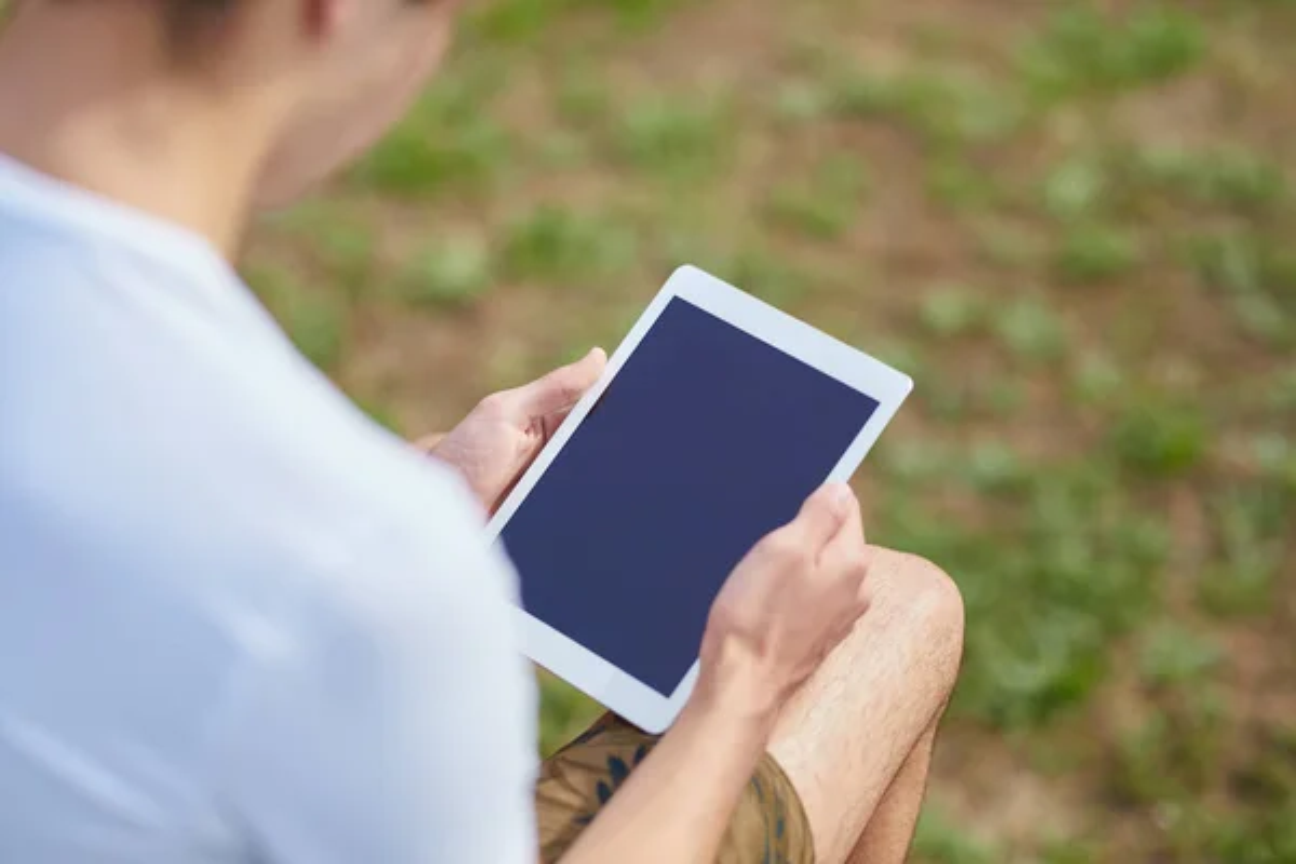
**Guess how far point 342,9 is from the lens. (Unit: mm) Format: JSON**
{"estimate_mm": 1015}

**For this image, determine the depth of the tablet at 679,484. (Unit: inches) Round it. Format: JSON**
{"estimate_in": 54}

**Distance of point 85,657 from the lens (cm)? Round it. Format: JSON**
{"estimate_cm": 96}

